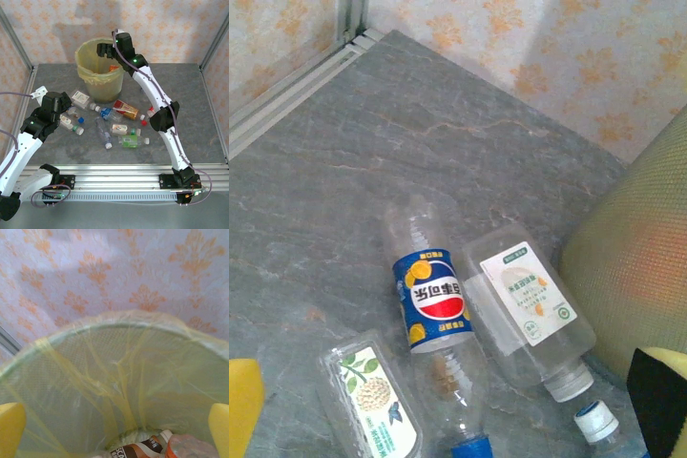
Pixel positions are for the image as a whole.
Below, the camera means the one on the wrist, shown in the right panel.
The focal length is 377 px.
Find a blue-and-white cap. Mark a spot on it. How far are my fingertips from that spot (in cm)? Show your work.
Where the fingertips would meet: at (444, 368), depth ~ 9.4 cm
Blue-and-white cap: at (594, 420), depth ~ 31.3 cm
Ahead = object depth - fingertip depth = 31.3 - 9.4 = 21.9 cm
Right of the fingertips ~ 13.0 cm
Down from the fingertips ~ 12.5 cm
Straight-line distance = sqrt(ahead**2 + right**2 + down**2) = sqrt(21.9**2 + 13.0**2 + 12.5**2) = 28.4 cm
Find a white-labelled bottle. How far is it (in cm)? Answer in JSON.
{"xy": [524, 301], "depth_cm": 34.3}
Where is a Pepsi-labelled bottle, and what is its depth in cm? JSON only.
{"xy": [430, 301], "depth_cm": 31.1}
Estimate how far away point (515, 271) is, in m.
0.355
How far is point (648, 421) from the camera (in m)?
0.085
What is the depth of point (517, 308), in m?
0.337
